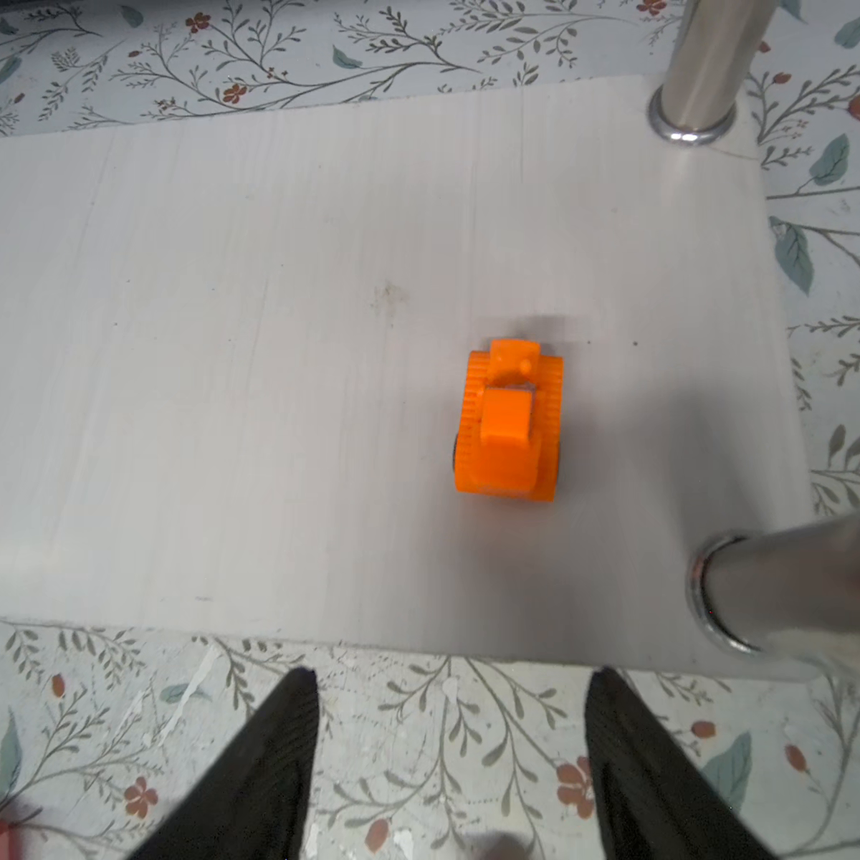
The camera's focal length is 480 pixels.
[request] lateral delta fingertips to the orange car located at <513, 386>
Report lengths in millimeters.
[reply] Right 18 mm.
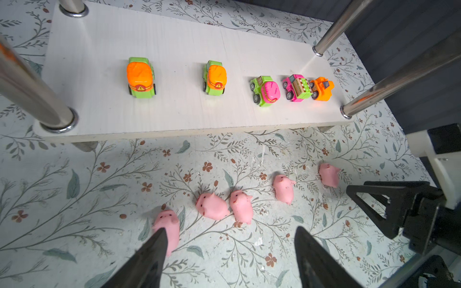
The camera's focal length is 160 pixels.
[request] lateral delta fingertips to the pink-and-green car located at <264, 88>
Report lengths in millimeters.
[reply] Right 55 mm.
